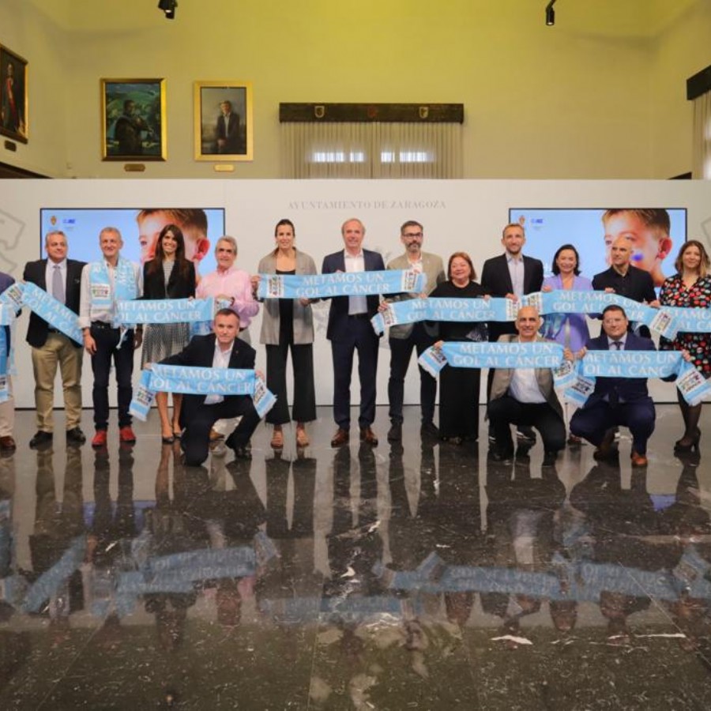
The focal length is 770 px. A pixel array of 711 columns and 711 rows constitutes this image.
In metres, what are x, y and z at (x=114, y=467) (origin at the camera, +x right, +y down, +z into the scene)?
(-1.66, 0.77, 5.29)

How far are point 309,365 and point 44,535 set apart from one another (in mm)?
2535

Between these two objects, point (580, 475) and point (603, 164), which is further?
point (603, 164)

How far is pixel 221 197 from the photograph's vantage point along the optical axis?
8305 mm

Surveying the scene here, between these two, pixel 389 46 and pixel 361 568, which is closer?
pixel 361 568

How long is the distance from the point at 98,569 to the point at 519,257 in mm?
4139

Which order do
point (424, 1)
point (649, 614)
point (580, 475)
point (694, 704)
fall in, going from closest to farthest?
point (694, 704) → point (649, 614) → point (580, 475) → point (424, 1)

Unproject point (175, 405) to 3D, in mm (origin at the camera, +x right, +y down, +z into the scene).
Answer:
(-1465, 409, 6266)

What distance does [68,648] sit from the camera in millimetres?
2553

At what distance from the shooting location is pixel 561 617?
2.77 m

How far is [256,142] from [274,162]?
0.48 m

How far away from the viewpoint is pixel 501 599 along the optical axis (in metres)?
2.93

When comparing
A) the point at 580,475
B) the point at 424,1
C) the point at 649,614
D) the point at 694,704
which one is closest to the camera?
the point at 694,704

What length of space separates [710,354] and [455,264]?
6.72 feet

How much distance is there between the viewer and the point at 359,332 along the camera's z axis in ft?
19.4

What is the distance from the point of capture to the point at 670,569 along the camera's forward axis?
326cm

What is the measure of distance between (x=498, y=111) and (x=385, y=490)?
11087 mm

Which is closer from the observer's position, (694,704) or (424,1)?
(694,704)

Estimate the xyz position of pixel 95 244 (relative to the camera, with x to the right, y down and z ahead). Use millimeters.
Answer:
(-2809, -1198, 8297)

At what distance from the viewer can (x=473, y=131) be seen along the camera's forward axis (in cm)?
1407

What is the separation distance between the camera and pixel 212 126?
13.9m

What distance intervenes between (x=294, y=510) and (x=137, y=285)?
110 inches

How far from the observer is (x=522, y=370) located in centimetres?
564
